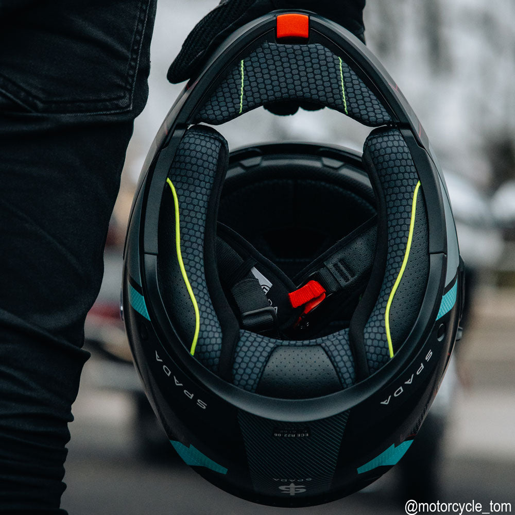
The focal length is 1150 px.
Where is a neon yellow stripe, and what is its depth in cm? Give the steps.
Position in the image: (401, 272)
Edge pixels: (391, 357), (418, 181)
Size in the image = sqrt((418 - 391)^2 + (357 - 181)^2) = 178 px
True size: about 12.8 cm
Depth = focal length * true size / size in the image = 1150 * 12.8 / 178 = 82.7 cm
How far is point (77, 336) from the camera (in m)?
0.79
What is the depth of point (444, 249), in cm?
83.2
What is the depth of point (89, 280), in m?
0.79
